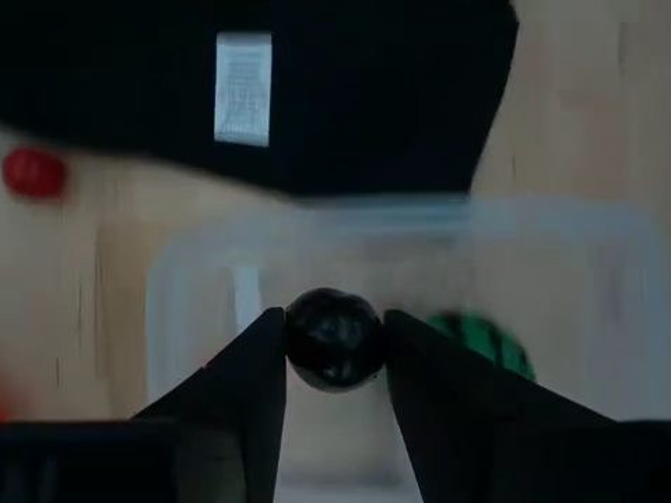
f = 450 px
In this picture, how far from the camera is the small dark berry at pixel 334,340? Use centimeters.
10.0 centimeters
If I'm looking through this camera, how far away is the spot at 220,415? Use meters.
0.058 meters
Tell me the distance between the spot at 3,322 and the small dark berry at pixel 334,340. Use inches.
6.7 inches
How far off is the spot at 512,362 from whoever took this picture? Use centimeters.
18.9 centimeters
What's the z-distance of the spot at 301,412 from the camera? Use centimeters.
22.2 centimeters
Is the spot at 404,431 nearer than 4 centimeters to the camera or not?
no
